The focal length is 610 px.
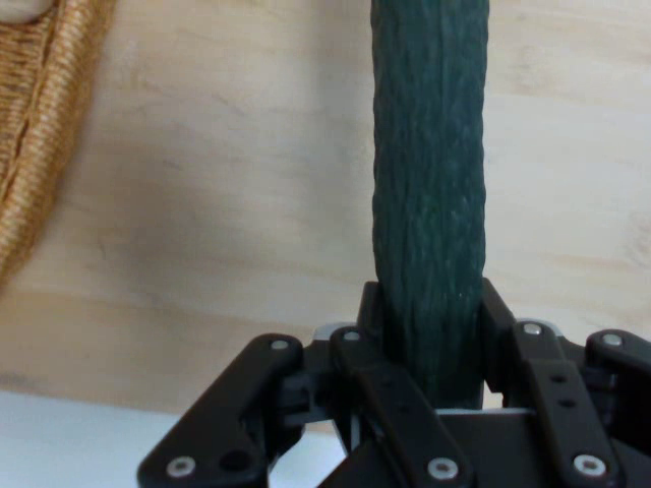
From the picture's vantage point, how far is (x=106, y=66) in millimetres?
291

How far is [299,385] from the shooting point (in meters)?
0.143

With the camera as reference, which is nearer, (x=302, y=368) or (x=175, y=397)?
(x=302, y=368)

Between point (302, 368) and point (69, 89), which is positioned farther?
point (69, 89)

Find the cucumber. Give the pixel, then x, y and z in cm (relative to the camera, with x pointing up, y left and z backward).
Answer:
(427,183), at (1.6, -2.8, -16.9)

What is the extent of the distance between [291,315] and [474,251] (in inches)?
5.02

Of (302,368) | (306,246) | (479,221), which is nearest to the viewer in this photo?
(302,368)

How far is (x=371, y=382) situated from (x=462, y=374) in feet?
0.202

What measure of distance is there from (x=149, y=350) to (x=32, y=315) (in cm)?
5.4

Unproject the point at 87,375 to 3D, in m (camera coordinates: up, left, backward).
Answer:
(-0.059, 0.106, -0.276)

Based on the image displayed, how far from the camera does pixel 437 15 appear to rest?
0.538 feet

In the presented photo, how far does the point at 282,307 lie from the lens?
28.2cm

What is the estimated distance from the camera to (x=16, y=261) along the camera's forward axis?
0.871ft

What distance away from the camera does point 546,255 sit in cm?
29.0

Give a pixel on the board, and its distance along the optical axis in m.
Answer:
[204,204], 0.286 m

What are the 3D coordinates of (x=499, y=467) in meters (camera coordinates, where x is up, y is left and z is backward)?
(-0.037, -0.029, -0.103)

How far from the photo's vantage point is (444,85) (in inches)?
6.53

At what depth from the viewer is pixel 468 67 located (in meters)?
0.167

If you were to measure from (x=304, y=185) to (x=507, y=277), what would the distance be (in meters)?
0.104
